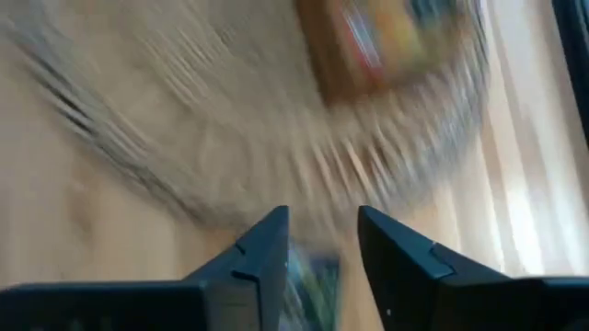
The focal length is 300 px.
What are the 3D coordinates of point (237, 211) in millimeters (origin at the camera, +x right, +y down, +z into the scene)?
(-41, 30, 194)

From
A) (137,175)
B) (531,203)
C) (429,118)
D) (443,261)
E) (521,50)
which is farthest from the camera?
(521,50)

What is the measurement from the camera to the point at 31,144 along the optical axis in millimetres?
177

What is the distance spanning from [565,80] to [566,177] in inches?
4.38

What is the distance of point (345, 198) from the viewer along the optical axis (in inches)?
8.56

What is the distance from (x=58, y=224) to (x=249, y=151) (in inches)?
4.73

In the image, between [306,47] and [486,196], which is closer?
[306,47]

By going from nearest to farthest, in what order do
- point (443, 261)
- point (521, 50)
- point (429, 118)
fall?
point (443, 261)
point (429, 118)
point (521, 50)

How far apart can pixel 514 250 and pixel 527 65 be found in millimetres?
194

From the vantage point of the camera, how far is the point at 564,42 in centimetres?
33.4

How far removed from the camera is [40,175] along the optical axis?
0.574ft

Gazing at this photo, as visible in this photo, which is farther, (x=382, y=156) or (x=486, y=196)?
(x=486, y=196)

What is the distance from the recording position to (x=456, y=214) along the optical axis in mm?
250

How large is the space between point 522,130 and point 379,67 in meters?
0.194

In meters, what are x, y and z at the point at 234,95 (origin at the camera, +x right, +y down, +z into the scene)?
(-0.047, -0.051, 0.213)

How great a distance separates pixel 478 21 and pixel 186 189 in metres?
0.317

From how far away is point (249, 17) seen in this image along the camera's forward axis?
229 mm

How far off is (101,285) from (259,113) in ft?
0.609

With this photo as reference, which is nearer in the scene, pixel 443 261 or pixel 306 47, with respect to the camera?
pixel 443 261

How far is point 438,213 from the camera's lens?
245 mm

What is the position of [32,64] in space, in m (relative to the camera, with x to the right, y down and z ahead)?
(-0.165, -0.062, 0.182)

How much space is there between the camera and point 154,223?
0.186m

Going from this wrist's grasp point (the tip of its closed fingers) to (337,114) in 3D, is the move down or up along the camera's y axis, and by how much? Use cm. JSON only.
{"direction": "up", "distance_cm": 5.8}

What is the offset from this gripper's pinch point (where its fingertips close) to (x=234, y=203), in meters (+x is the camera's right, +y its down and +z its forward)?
(-0.054, 0.006, 0.085)

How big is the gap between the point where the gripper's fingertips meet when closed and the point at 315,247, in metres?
0.101

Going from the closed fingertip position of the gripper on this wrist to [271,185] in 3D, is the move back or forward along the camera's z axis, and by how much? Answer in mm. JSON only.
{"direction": "forward", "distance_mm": 96}

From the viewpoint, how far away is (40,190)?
0.173 metres
